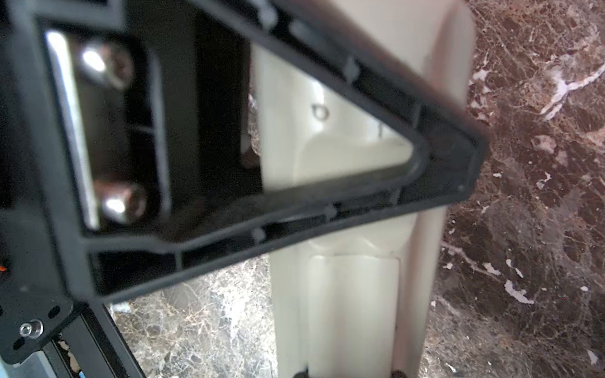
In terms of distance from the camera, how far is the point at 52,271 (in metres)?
0.06

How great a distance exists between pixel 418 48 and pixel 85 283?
7.5cm

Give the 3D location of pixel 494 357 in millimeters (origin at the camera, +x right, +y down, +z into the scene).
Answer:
(129, 106, 182)

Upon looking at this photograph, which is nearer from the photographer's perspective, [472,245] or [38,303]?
[472,245]

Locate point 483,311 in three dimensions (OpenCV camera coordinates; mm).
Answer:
(124, 79, 189)

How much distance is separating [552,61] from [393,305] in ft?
0.79

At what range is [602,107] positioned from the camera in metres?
0.20

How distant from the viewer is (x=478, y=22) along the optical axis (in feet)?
0.76

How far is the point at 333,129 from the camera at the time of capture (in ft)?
0.22

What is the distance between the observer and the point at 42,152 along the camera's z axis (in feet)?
0.17

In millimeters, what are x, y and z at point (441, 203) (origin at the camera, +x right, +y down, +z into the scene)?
(31, 3, 63)

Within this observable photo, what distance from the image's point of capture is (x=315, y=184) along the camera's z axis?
69mm

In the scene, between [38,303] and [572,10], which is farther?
[38,303]

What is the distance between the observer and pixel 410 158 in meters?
0.06

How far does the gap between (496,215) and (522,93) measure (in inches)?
3.50

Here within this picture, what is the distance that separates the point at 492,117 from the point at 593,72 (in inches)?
3.08

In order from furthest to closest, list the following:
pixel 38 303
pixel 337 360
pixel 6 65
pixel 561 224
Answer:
pixel 38 303 → pixel 561 224 → pixel 337 360 → pixel 6 65

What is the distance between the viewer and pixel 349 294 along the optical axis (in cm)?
7.8

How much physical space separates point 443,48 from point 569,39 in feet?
0.79

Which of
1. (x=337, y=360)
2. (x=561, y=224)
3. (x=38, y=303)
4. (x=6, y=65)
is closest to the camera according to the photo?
(x=6, y=65)

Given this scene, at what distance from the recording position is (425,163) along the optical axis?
0.193ft

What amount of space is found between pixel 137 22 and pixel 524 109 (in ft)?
0.81

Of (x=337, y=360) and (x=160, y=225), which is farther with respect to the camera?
(x=337, y=360)
